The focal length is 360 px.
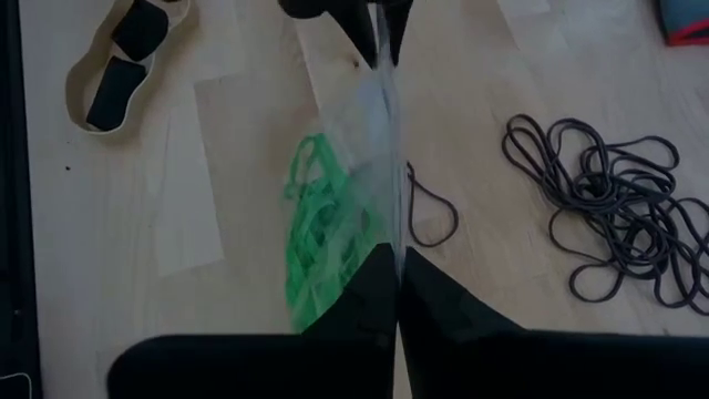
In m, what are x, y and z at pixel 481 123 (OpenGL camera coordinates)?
(0.094, 0.059, -0.274)

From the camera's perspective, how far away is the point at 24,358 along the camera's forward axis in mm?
214

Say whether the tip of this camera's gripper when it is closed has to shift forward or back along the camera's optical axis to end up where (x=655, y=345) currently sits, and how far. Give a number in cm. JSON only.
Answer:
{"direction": "back", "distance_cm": 7.5}

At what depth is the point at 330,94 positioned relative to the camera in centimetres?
27.4

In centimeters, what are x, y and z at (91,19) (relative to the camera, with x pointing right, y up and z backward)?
(-20.9, 14.3, -27.9)

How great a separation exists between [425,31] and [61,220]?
0.987ft

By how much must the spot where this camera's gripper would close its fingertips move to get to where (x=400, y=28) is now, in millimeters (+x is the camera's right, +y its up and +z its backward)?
(11, 108, -77)

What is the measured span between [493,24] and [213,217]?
0.270 meters

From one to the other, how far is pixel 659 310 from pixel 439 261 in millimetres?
155

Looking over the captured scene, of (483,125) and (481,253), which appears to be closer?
(481,253)

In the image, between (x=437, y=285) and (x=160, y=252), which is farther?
(x=160, y=252)

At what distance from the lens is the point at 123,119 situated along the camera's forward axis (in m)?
0.246

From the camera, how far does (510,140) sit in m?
0.272

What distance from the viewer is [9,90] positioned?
26.1cm

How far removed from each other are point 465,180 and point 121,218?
24.0cm

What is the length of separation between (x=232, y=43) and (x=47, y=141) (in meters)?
0.149

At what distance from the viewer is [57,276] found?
22.9cm

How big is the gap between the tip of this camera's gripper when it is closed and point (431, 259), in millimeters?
143

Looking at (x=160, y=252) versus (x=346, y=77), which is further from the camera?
(x=346, y=77)

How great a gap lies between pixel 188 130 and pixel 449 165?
191 millimetres

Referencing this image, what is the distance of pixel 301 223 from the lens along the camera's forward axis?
0.795 ft

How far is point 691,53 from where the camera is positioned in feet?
0.992

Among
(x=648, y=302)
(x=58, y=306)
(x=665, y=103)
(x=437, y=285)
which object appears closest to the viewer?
(x=437, y=285)

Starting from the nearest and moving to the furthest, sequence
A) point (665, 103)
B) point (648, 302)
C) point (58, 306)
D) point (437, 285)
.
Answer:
point (437, 285) < point (58, 306) < point (648, 302) < point (665, 103)

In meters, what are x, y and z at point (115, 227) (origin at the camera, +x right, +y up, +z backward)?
(-0.162, -0.018, -0.240)

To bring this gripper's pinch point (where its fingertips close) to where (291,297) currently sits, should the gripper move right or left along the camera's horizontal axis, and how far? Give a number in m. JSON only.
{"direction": "left", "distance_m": 0.053}

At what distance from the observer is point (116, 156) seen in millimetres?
252
